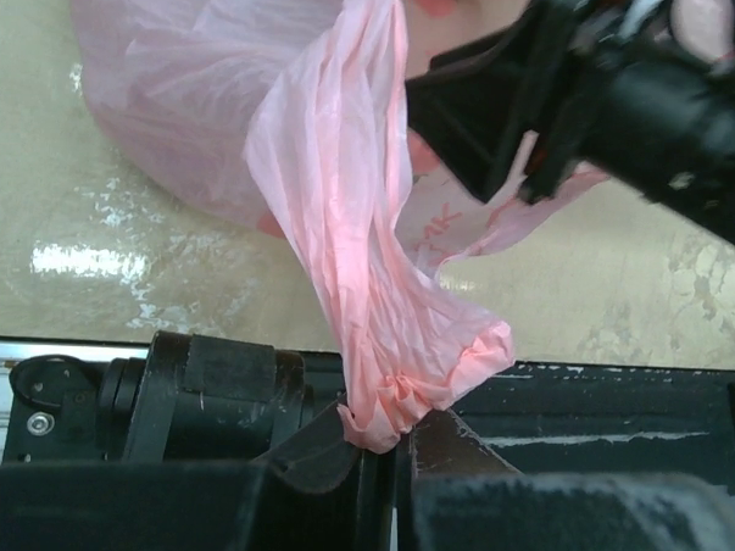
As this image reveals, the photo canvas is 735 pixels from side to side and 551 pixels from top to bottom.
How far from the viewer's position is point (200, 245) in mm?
368

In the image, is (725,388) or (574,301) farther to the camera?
(725,388)

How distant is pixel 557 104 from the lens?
19.7cm

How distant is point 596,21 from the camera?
0.164 m

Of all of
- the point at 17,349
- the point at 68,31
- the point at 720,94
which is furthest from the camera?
the point at 68,31

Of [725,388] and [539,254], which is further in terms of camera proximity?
[725,388]

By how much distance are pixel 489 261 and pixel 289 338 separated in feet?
0.583

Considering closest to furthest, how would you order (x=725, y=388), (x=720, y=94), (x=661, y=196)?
(x=720, y=94), (x=661, y=196), (x=725, y=388)

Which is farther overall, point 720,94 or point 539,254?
point 539,254

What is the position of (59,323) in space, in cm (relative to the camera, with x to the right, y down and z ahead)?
(-18.5, 2.9, 33.8)

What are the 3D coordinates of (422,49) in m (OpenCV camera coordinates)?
(0.047, -0.192, 0.440)

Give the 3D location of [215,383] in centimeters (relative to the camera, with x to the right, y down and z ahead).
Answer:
(-6.4, 4.6, 23.3)

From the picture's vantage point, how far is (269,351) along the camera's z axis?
0.842 feet

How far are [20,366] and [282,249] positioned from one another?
16.7 cm

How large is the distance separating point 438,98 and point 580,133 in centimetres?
7.2

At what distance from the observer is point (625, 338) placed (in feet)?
1.561

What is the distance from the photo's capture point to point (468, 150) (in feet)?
0.791

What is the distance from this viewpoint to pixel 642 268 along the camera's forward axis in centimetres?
49.3

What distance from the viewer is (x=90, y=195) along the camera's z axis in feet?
1.153

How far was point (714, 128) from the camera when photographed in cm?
17.2

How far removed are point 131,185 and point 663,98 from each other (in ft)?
1.043

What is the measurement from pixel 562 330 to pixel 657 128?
30.0 cm

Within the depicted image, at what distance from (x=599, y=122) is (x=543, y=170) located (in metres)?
0.030
